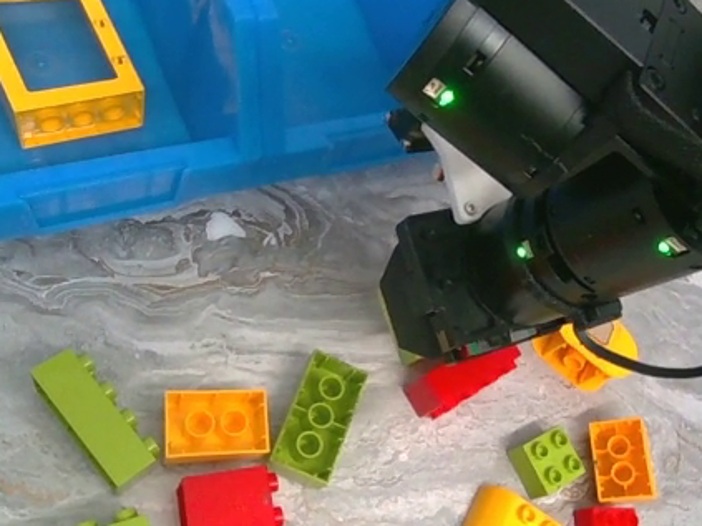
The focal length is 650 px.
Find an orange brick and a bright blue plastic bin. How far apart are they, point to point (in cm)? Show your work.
Orange brick: pixel (211, 425), depth ≈ 30.8 cm
Bright blue plastic bin: pixel (268, 40), depth ≈ 29.9 cm
Gap in the image plane ≈ 18.1 cm
Depth gap = 30.8 - 29.9 = 0.9 cm
Total distance = sqrt(gap in the image plane^2 + depth gap^2) = sqrt(18.1^2 + 0.9^2) = 18.1 cm
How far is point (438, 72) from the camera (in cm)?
18.9
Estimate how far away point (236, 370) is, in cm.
34.4
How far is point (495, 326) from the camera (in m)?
0.289
